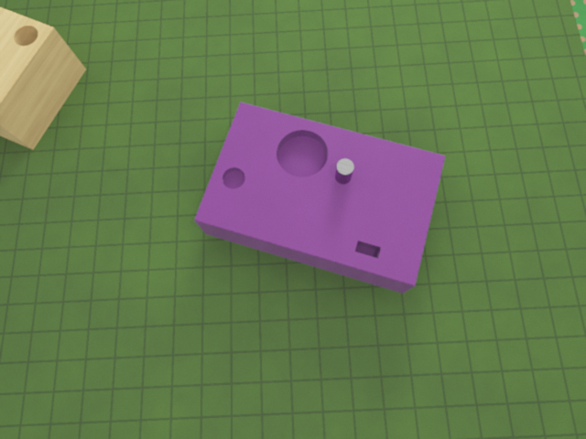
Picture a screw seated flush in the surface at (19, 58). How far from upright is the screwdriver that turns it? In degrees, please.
approximately 0 degrees

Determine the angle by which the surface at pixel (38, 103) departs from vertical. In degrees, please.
approximately 0 degrees

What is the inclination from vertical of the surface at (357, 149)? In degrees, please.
approximately 90 degrees

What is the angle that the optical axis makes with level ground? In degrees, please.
approximately 73 degrees

